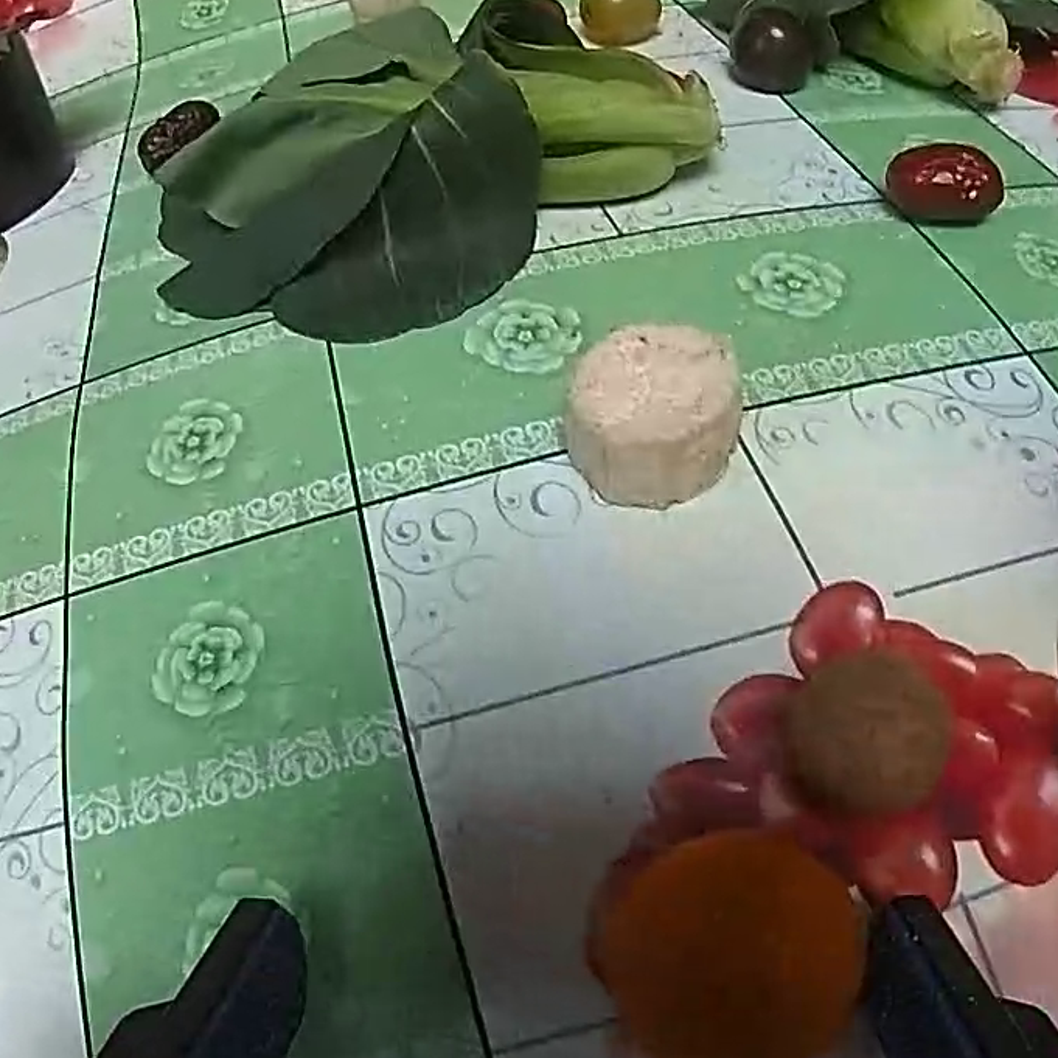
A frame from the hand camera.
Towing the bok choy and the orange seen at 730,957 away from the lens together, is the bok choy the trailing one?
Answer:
No.
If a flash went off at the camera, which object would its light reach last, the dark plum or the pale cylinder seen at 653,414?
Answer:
The dark plum.
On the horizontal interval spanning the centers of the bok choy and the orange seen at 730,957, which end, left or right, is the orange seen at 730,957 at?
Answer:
Left.
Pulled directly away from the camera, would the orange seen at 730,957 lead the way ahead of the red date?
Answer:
No.
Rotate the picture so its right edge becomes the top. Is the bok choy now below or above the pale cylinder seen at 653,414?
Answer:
Above.
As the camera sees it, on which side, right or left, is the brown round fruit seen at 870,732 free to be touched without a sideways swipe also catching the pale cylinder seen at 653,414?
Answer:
Right.
